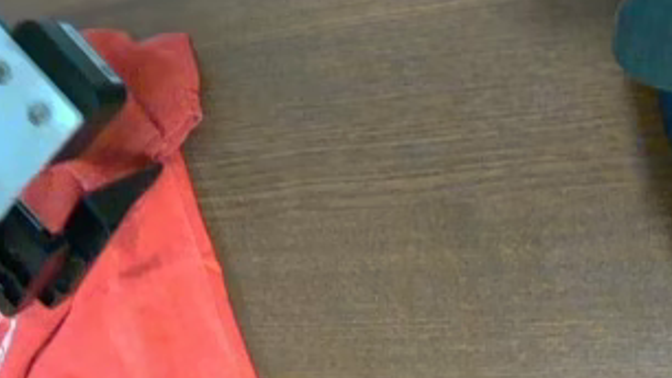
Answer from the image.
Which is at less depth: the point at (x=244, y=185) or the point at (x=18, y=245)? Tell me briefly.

Going with the point at (x=18, y=245).

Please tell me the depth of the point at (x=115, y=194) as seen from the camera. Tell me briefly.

320 mm from the camera.

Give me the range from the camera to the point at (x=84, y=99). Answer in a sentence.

The point at (x=84, y=99) sits about 252 mm away.

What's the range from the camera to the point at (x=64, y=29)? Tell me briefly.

Estimated at 263 mm.

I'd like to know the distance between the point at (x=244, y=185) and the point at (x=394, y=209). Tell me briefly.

Close to 86 mm.

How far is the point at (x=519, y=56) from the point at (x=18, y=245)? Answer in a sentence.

That's roughly 259 mm.

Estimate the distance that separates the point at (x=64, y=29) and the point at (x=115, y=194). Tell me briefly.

Around 84 mm, point to point.

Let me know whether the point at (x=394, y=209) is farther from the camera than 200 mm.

yes

